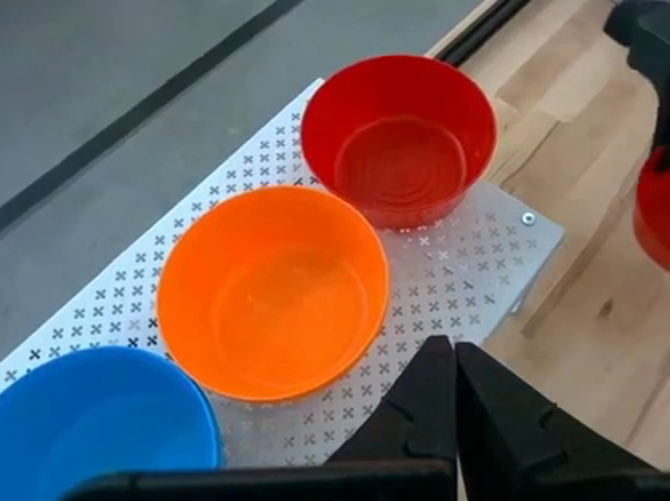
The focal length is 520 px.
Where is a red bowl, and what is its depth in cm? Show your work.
Location: (398, 132)
Edge pixels: (329, 78), (467, 188)
Span in the image = sqrt((467 - 329)^2 + (188 - 78)^2) = 176 px
True span ≈ 11.2 cm
Distance from the camera = focal length * true span / span in the image = 520 * 11.2 / 176 = 33.1 cm
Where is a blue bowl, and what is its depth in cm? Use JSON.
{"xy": [106, 413], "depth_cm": 27.7}
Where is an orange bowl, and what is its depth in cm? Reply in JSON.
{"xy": [273, 290], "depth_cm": 30.9}
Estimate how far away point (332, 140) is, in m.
0.344
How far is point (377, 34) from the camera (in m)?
1.787
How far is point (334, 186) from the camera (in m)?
0.335
